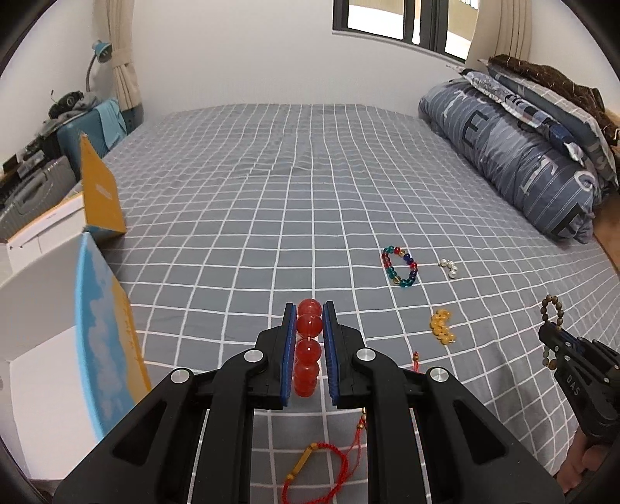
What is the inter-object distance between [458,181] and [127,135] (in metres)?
1.419

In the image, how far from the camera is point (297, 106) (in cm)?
90.9

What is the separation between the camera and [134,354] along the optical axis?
0.601 feet

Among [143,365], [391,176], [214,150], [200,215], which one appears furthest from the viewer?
[214,150]

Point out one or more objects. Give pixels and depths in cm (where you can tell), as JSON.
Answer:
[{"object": "red bead bracelet", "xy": [309, 341]}, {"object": "bed", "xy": [310, 174], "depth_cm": 54.4}]

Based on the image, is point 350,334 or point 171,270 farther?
point 171,270

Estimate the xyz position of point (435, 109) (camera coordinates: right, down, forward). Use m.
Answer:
(0.566, -0.648, 0.807)

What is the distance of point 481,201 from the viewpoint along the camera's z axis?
52.9 centimetres

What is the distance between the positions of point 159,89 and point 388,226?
123.3 cm

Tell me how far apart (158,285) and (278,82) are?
39.67 inches

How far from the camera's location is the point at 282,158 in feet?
1.983

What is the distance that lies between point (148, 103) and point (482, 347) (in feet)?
4.928

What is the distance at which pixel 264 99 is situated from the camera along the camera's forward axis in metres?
0.917

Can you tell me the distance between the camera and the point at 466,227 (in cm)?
41.8

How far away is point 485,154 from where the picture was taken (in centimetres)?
59.2

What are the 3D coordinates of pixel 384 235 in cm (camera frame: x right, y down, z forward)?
(12.7, -3.3, 38.1)

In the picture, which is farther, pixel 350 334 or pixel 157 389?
pixel 350 334

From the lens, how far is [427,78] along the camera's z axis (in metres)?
0.813
